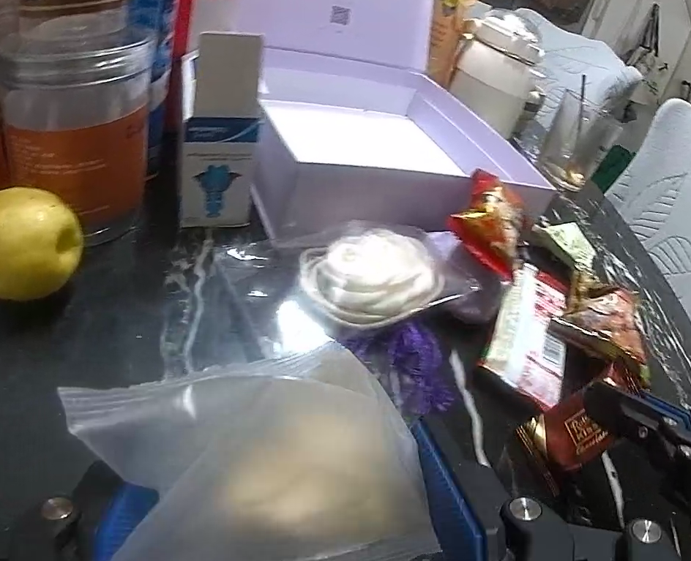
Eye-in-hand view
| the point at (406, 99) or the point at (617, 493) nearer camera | point at (617, 493) |
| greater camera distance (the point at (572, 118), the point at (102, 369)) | point at (572, 118) |
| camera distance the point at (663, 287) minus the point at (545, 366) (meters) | 0.184 |
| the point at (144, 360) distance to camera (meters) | 0.182 |
